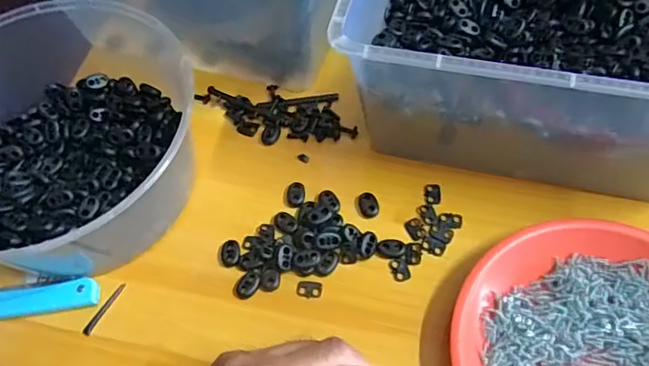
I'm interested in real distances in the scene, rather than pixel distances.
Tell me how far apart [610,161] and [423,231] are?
144 millimetres

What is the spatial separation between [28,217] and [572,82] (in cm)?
39.6

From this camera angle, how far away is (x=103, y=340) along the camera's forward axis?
1.299 feet

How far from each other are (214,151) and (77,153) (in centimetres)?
11.9

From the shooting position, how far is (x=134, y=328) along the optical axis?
398mm

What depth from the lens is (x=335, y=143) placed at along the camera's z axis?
47.1 cm

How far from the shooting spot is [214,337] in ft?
1.286

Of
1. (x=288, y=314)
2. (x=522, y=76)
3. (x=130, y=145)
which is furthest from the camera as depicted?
(x=130, y=145)

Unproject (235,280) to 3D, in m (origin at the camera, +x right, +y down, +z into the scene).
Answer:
(-0.069, 0.075, 0.411)

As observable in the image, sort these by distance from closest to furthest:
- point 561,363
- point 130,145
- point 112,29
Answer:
point 561,363 < point 130,145 < point 112,29

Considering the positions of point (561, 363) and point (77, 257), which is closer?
point (561, 363)

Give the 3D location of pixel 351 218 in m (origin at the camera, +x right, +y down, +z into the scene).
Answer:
(0.021, 0.028, 0.427)

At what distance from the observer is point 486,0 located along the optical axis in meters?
0.512

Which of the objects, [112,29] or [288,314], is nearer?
[288,314]

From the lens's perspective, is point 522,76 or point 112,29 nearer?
point 522,76

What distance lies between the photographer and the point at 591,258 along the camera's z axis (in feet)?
1.280

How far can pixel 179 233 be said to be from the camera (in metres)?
0.432

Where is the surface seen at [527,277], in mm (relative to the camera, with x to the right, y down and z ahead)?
(148, 69, 391)

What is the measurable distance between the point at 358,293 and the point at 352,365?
13.0 centimetres

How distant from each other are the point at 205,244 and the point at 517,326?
239 mm

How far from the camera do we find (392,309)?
39.5cm

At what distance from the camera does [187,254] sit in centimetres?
42.0

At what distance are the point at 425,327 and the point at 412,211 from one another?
3.64 inches
